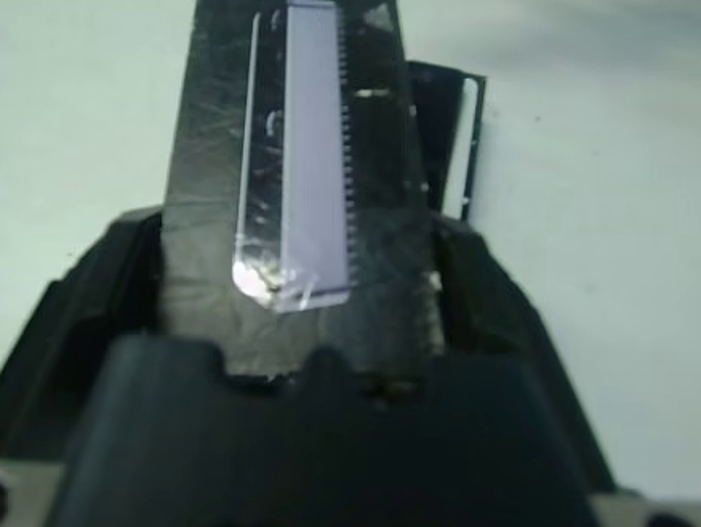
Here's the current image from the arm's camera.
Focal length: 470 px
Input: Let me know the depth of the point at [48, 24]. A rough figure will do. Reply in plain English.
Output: Looks like 24 cm.
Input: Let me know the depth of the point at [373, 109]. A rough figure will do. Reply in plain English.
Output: Looks like 11 cm.
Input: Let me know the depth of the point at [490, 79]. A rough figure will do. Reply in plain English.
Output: Looks like 26 cm.
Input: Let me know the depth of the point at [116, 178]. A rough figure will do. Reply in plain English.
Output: Looks like 19 cm.
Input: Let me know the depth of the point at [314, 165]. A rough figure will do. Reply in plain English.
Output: Looks like 10 cm.
